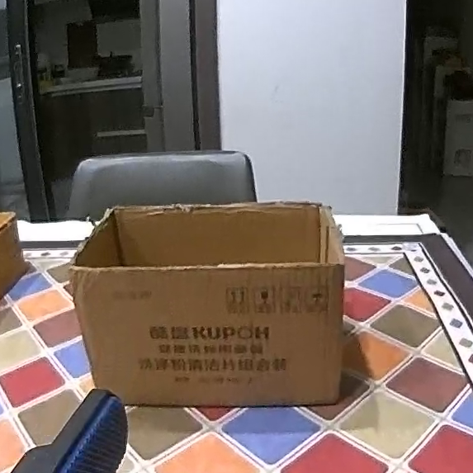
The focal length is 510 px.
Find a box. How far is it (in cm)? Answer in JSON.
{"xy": [201, 306], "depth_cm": 40.4}
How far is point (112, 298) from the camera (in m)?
0.40
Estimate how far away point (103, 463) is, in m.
0.10
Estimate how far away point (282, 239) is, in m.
0.54
